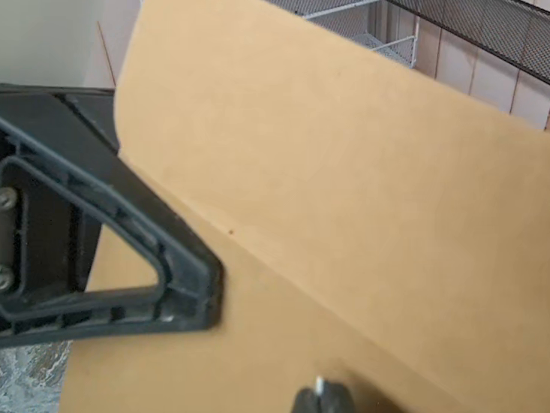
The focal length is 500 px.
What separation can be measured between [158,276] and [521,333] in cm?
7.7

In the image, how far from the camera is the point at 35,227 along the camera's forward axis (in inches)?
5.77

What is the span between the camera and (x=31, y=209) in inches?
5.67

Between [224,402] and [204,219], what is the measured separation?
0.130 ft

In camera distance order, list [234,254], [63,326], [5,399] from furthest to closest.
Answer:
[5,399]
[63,326]
[234,254]

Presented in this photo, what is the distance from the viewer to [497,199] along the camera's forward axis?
0.077 m

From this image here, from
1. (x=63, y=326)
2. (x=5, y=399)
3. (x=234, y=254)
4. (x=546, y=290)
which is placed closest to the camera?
(x=546, y=290)

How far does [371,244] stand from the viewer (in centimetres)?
9.2

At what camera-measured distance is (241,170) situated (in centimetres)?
10.7

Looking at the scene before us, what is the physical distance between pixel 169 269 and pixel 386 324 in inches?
2.03

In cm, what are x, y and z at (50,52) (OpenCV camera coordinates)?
(-6.8, -4.5, 15.7)

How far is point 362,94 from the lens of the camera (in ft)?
0.284

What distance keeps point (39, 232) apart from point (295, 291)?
8.1 cm

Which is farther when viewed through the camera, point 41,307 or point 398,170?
point 41,307

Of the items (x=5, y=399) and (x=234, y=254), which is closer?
(x=234, y=254)

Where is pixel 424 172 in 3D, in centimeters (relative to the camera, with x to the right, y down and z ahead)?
(2.5, -0.6, 8.3)

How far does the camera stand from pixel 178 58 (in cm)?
11.0

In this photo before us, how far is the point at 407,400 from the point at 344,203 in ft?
0.114

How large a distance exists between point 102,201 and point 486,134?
9.0cm

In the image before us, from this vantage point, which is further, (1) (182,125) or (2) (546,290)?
(1) (182,125)

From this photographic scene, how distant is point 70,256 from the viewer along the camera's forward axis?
155 millimetres

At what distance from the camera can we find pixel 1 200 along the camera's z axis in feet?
0.465

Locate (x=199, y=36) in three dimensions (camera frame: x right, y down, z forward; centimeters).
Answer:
(-1.6, -3.4, 10.5)
